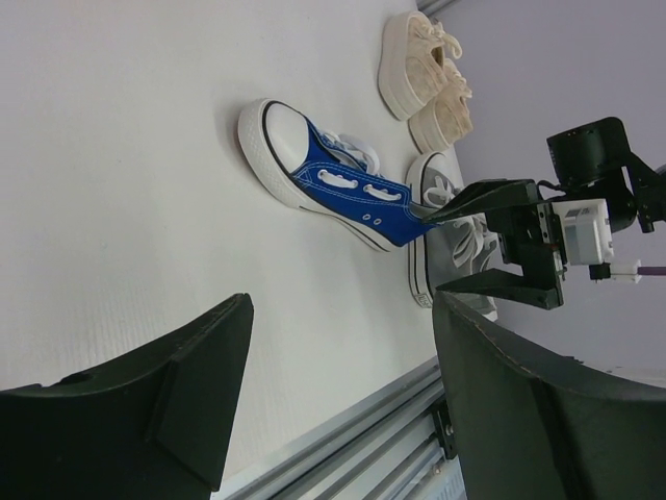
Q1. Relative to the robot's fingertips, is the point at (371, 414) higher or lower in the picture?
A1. Lower.

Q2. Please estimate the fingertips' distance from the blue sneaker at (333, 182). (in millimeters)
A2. About 238mm.

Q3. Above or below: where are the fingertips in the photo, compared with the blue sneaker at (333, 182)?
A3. Below.

